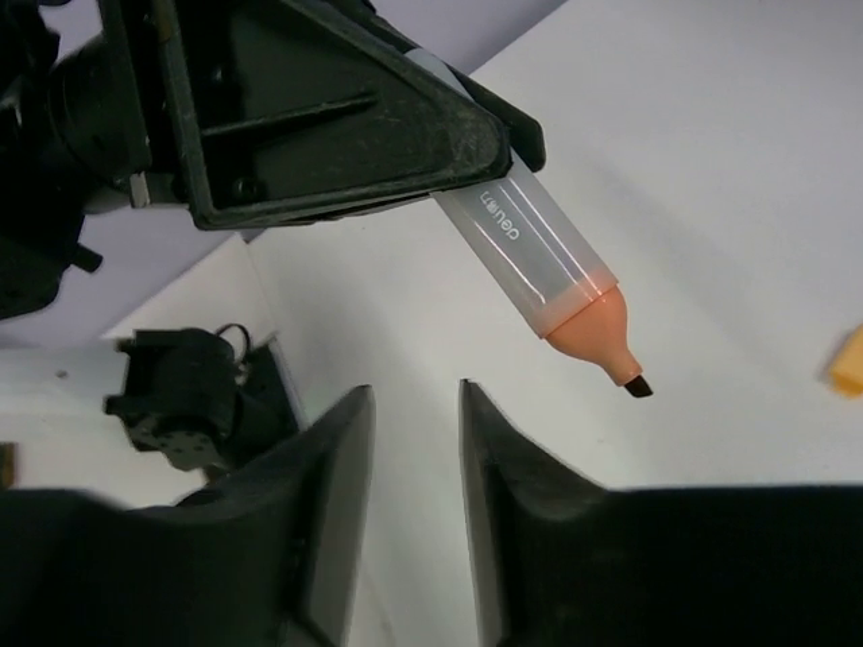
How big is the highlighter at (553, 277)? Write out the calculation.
True span ≈ 6.7 cm
Edge pixels: (482, 184), (645, 395)
Span in the image = √((645 − 482)² + (395 − 184)²) = 267 px
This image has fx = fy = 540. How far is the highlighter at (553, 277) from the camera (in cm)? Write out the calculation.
Distance from the camera = focal length × true span ÷ span in the image = 540 × 6.7 ÷ 267 = 13.6 cm
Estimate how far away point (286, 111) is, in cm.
13.8
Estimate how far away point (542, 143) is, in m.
0.138
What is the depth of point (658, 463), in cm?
33.3
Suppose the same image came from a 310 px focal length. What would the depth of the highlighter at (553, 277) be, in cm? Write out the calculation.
Distance from the camera = focal length × true span ÷ span in the image = 310 × 6.7 ÷ 267 = 7.8 cm
